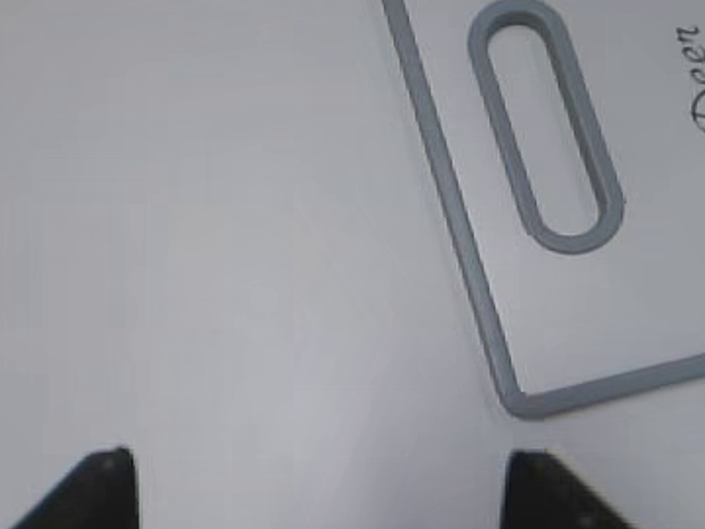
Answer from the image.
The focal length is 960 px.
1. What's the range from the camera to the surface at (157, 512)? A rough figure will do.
376 millimetres
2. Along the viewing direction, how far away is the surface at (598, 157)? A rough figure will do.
389 millimetres
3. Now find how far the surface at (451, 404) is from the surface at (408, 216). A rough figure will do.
78 millimetres
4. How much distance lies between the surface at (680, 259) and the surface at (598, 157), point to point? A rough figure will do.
51 millimetres
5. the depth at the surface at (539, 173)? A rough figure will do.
395 millimetres
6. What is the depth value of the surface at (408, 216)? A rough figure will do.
396 millimetres
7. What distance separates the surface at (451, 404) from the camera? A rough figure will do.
380 millimetres
